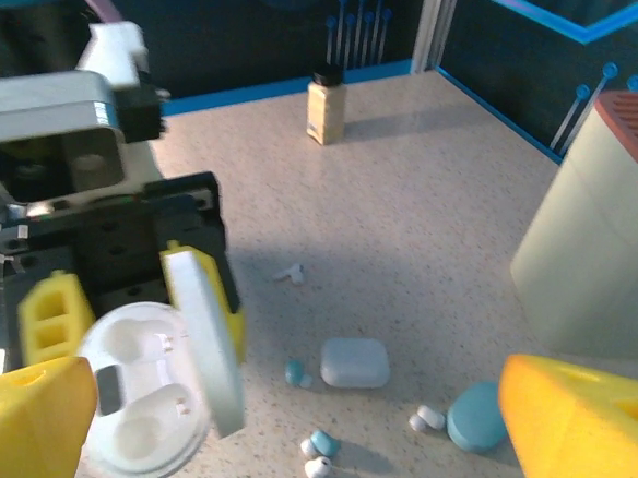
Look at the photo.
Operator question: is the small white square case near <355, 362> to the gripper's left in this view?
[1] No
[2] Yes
1
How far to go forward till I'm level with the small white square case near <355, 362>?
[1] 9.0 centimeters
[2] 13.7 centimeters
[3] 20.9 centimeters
3
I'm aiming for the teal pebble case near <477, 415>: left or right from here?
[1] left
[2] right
2
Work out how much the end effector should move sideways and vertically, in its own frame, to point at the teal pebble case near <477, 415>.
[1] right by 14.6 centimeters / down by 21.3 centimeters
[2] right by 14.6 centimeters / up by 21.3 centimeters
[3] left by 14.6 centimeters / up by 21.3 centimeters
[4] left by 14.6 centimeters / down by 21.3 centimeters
1
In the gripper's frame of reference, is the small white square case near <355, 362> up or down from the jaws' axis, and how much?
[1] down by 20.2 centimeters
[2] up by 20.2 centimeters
1
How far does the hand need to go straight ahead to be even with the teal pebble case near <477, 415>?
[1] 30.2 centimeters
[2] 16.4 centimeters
2
